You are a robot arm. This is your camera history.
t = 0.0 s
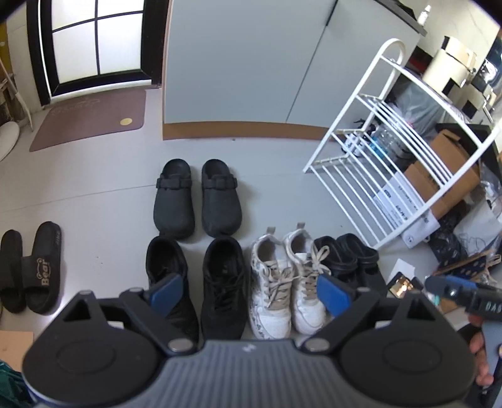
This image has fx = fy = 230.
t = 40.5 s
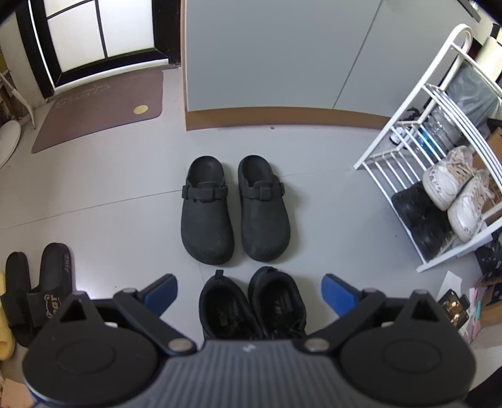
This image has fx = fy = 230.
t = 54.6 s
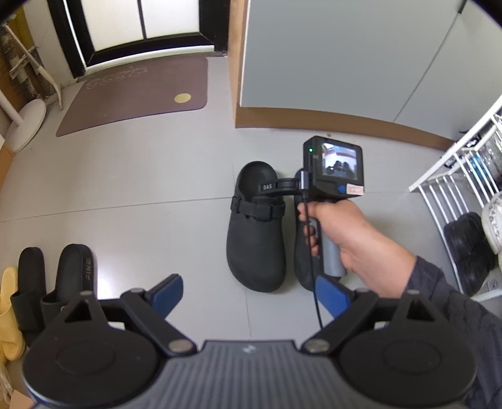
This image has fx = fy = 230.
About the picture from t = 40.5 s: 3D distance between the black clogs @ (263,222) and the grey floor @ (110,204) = 16.3 in
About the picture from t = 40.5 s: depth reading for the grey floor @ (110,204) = 21.6 in
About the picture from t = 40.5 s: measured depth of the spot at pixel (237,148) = 27.1 in
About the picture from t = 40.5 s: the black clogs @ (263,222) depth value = 20.1 in
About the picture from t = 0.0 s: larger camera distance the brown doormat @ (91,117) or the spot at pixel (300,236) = the brown doormat @ (91,117)
